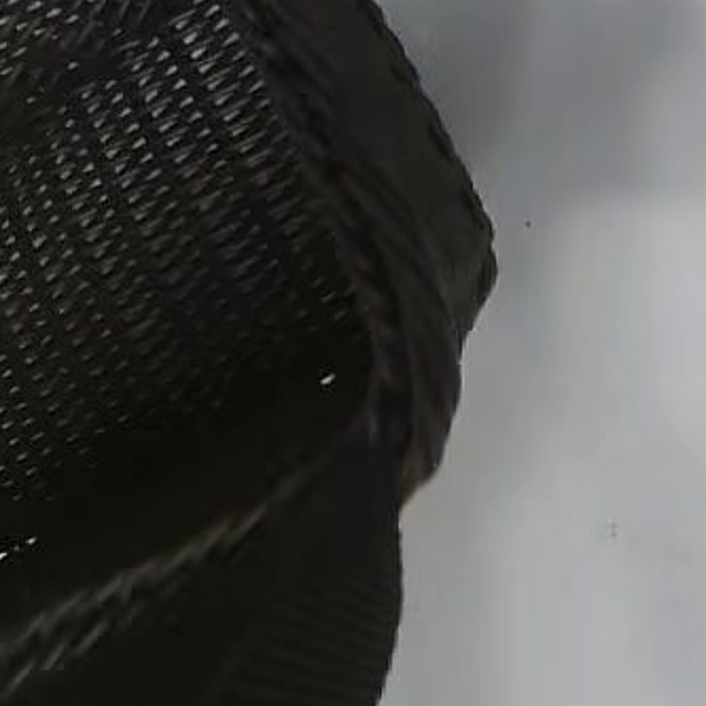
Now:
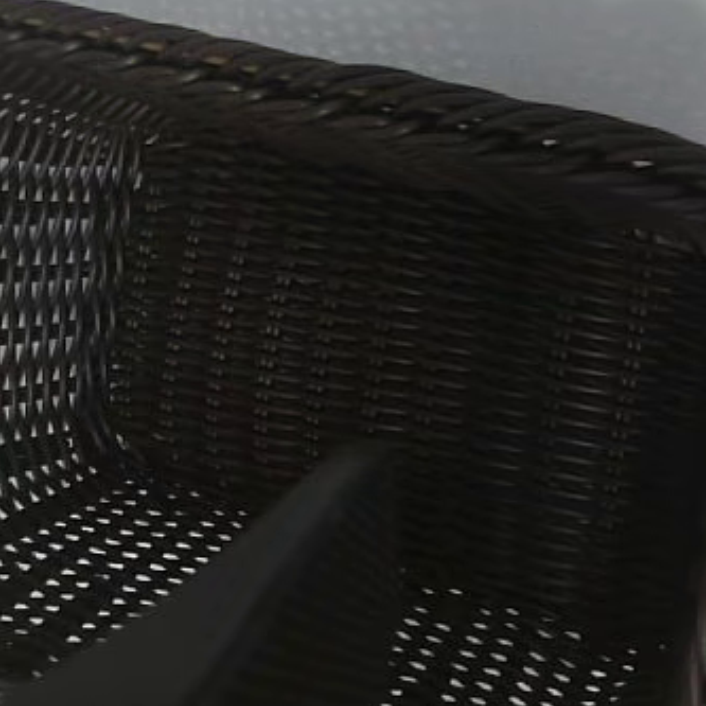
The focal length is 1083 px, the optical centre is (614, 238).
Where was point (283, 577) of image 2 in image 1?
on the gripper
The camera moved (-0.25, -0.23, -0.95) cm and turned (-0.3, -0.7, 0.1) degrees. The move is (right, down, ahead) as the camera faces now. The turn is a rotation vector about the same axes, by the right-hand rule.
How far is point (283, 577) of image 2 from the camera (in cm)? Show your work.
Same point in image 1: it moves with the camera, so can't triangulate
Depth by eye: about 8.9 cm
